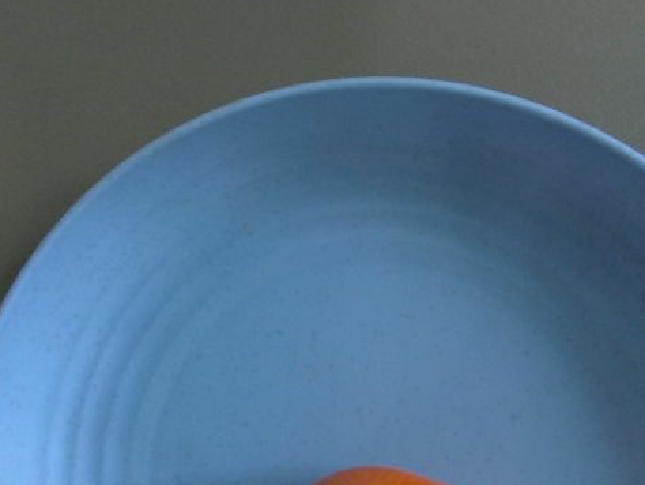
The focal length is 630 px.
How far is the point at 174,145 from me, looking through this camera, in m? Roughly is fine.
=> 0.17 m.
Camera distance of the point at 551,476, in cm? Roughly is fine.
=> 17 cm.
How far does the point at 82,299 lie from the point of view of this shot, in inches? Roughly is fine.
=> 7 in.
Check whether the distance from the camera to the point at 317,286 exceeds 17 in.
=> No.
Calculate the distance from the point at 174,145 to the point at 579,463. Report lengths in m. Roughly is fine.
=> 0.14 m.
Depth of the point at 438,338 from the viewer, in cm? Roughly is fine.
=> 18 cm.
